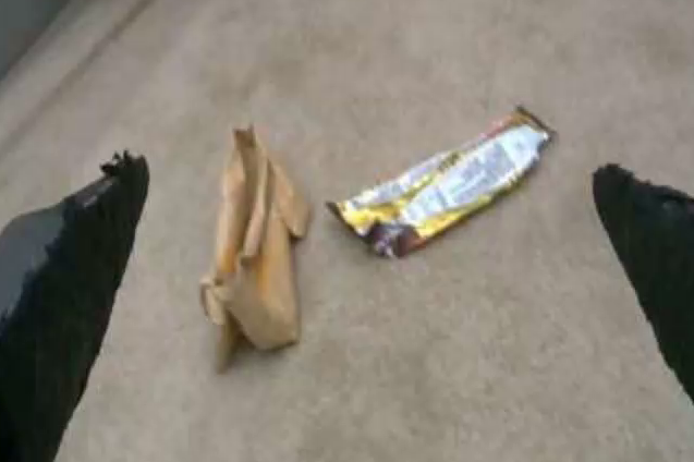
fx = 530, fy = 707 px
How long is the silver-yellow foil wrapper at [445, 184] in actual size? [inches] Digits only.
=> 7.6
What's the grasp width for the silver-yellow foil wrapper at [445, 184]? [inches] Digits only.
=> 2.5
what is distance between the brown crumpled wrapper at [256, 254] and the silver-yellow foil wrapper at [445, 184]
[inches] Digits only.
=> 6.8
